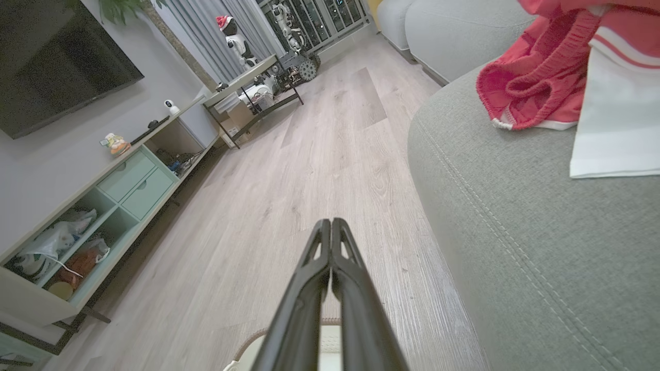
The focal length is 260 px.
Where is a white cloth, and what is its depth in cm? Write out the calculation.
Position in the image: (617, 137)
Opposite edges: (614, 62), (614, 176)
Span in pixels = 176 - 62 = 114 px
True span ≈ 8.5 cm
Distance = focal length · true span / span in pixels = 260 · 8.5 / 114 = 19.4 cm
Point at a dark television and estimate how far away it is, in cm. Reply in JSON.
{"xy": [65, 65], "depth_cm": 160.3}
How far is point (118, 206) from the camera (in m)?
1.40
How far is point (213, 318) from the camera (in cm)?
83.6
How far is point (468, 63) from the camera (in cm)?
71.2
